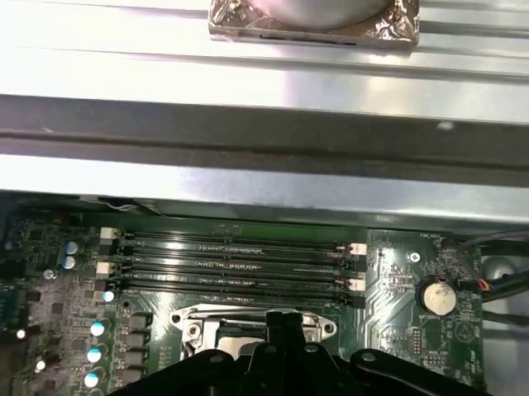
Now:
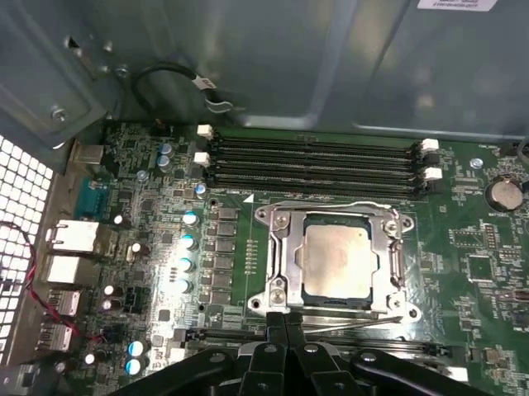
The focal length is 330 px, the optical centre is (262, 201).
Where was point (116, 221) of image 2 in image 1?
[20, 335]
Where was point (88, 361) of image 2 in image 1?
out of view
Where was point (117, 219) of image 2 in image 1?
[21, 333]
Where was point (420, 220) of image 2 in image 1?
[343, 325]
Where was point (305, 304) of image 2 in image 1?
out of view
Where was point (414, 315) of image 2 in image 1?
out of view
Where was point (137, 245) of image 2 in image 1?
[42, 362]
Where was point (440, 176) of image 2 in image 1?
[363, 288]
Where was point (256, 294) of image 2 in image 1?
out of view
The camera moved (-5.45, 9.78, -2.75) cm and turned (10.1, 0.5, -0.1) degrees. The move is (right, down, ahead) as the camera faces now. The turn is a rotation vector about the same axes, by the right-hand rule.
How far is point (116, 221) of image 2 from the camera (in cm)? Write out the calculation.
Same point in image 1: (20, 335)
Lens distortion: small
With the camera's turn undone = (20, 335) rotated by (-10.1, -0.5, 0.1) degrees = (-8, 410)
Disparity in y = 410 - 221 = 189 px
Pixels from centre = 410 - 201 = 209 px
Depth = (focal length × move down - pixels from centre × move ahead) / disparity = (330 × 9.78 - 209 × (-2.75)) / 189 = (3227.4 - (-574.75)) / 189 = 3802.15 / 189 = 20.1 cm
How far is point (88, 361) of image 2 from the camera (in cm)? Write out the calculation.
Same point in image 1: out of view, so can't triangulate
Depth ≈ 17.4 cm
